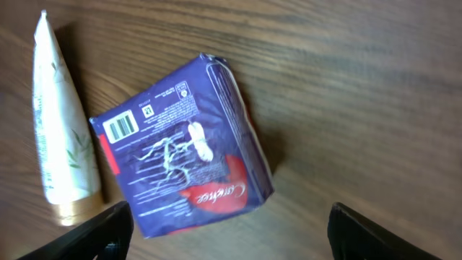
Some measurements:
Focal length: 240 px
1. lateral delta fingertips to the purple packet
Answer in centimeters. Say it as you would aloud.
three centimetres to the left
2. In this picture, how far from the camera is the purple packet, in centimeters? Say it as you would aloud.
eighteen centimetres
